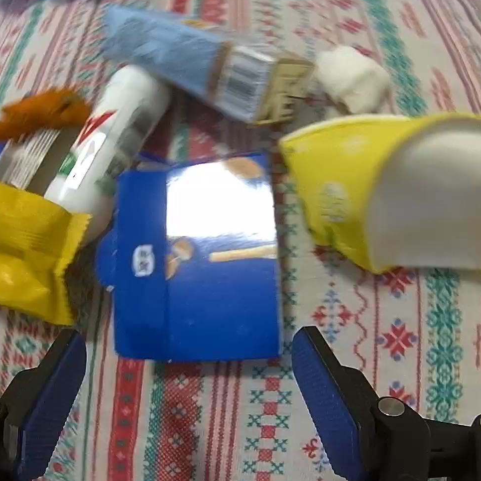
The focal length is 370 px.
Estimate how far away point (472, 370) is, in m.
0.123
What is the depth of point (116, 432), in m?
0.160
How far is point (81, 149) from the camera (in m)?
0.180
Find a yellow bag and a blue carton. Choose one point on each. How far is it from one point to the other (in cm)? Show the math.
Yellow bag: pixel (2, 242), depth ~ 16.0 cm
Blue carton: pixel (187, 258), depth ~ 15.2 cm
Difference across the image ~ 8.8 cm
Depth difference = 16.0 - 15.2 = 0.8 cm
Total distance = sqrt(difference across the image**2 + depth difference**2) = sqrt(8.8**2 + 0.8**2) = 8.8 cm
